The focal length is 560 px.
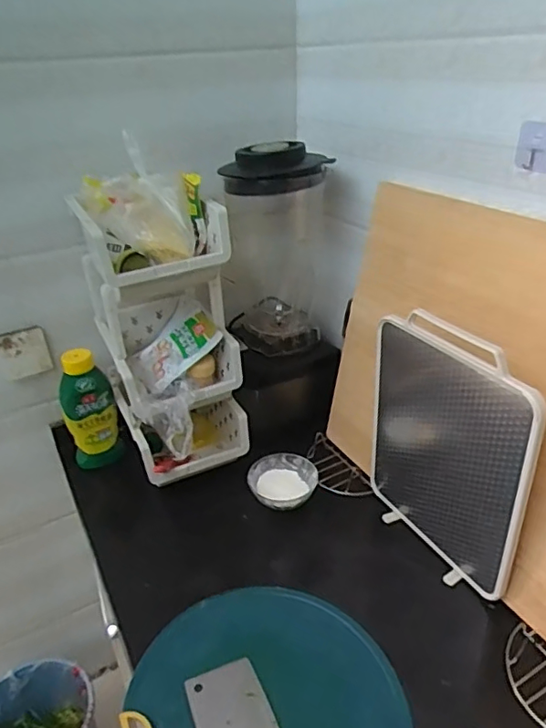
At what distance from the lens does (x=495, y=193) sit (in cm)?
76.5

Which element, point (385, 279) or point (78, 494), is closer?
point (385, 279)

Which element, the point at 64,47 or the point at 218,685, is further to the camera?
the point at 64,47

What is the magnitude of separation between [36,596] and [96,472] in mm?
467

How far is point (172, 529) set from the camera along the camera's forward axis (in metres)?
1.07

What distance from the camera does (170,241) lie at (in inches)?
32.40

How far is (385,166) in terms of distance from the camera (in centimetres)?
97.2

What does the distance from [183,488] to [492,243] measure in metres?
0.70

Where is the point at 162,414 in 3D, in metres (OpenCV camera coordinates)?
(-0.179, 0.082, 0.898)

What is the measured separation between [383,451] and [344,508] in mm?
135

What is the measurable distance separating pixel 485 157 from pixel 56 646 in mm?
1477

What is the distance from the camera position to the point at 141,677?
28.40 inches

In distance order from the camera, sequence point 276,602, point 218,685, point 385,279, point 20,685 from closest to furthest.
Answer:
point 218,685 < point 276,602 < point 385,279 < point 20,685

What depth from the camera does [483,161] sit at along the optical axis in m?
0.76

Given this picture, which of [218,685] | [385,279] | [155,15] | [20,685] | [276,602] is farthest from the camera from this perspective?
[20,685]

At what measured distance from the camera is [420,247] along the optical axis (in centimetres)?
86.7

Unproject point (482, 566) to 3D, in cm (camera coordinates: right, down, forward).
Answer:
(32.0, 30.9, 85.0)

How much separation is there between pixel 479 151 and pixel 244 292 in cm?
55.7

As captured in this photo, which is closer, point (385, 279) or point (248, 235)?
point (385, 279)

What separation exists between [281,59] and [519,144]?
62.6 cm

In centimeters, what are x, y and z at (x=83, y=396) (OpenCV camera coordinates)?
(-34.9, 6.0, 102.5)

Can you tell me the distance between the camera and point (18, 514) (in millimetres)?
1218

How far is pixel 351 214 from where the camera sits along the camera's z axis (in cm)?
105.8
